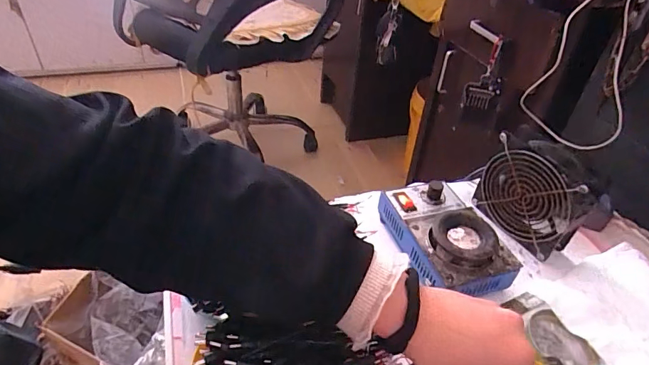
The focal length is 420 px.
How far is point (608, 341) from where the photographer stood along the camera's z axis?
401 millimetres

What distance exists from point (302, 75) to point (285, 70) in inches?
2.82

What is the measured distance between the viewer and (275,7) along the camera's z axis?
1.26m

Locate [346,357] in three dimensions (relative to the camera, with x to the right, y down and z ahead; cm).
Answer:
(1.7, 13.3, 31.7)

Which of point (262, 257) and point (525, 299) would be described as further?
point (525, 299)

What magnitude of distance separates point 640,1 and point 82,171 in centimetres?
64.5

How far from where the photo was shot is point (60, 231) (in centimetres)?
30.0

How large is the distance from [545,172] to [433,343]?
0.28m

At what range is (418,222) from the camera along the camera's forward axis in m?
0.46

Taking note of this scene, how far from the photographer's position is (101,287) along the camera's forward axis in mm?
736

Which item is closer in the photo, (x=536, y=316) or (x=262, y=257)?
(x=262, y=257)

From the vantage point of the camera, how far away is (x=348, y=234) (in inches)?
12.13

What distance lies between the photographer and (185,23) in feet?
3.38

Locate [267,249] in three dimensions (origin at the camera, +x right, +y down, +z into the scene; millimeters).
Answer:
(-41, 48, 300)

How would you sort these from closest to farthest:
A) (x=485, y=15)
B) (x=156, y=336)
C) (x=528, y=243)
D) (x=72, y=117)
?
(x=72, y=117) → (x=528, y=243) → (x=156, y=336) → (x=485, y=15)

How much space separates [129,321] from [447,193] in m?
0.61

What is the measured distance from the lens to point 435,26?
3.389ft

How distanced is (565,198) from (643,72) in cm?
23.0

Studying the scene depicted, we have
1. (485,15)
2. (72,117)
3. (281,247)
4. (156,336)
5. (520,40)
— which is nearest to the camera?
(72,117)

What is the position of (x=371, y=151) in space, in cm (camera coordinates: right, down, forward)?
(17.1, -11.2, 152.7)

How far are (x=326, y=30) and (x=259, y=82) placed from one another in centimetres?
39.3

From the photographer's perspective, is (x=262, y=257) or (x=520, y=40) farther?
(x=520, y=40)

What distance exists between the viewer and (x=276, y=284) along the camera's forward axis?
1.032 feet
